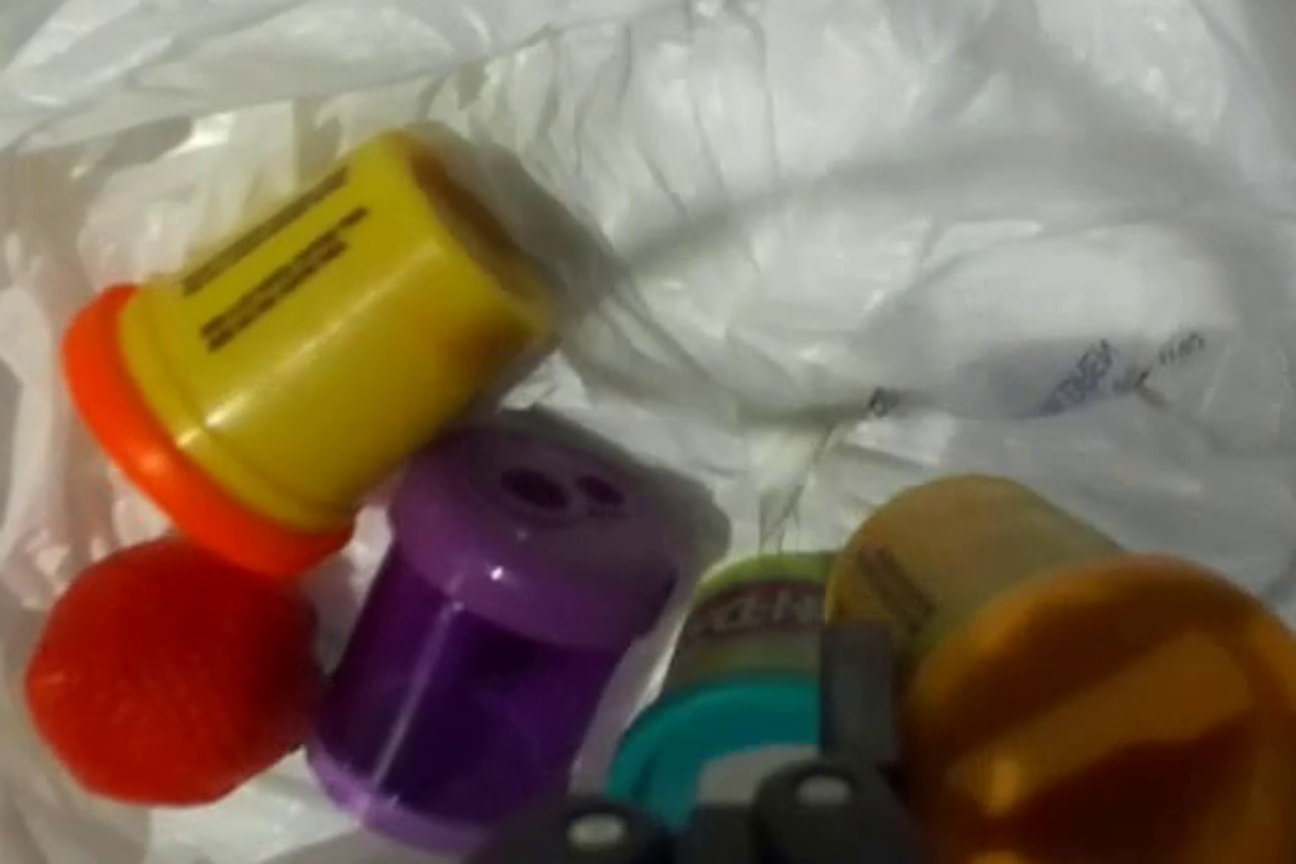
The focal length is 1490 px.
Operator: Give an estimate of the overall length of the purple jar located at [471, 664]. In cm, please. Leave out the unit.
Robot: 7.1
Operator: What's the distance from my viewpoint to the orange-lidded yellow jar located at [1130, 783] in cm? Leave out the unit.
Robot: 15.2
Operator: Would a 8.8 centimetres slot accommodate the purple jar located at [471, 664] widthwise? (yes/no)
Robot: Yes.
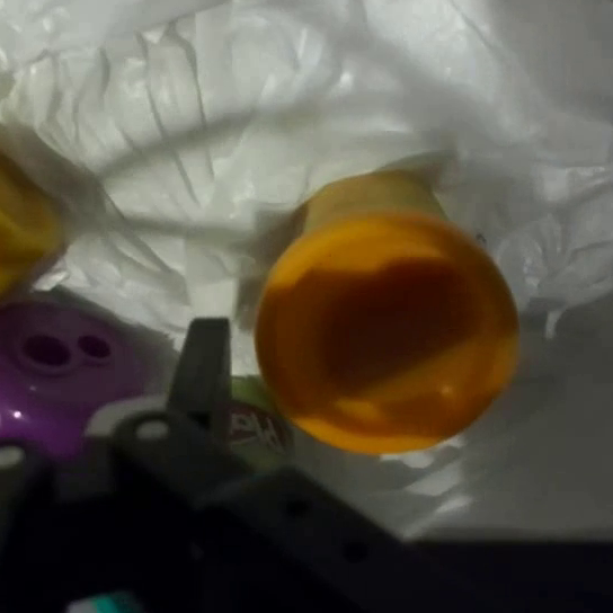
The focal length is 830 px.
Operator: What's the distance from my viewpoint to the orange-lidded jar located at [385, 331] in cm? Leave out the unit.
Robot: 16.1
Operator: Would a 3.1 centimetres slot accommodate the orange-lidded jar located at [385, 331] widthwise? (yes/no)
Robot: No.
